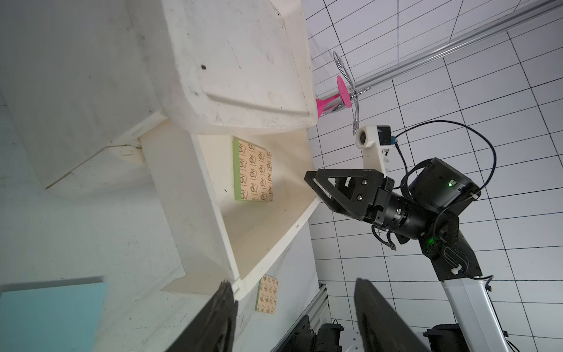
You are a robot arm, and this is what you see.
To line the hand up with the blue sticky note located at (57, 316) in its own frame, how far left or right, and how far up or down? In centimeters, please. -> left by 24.5 centimeters, down by 12.8 centimeters
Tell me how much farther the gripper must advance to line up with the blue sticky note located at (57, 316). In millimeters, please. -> 61 millimeters
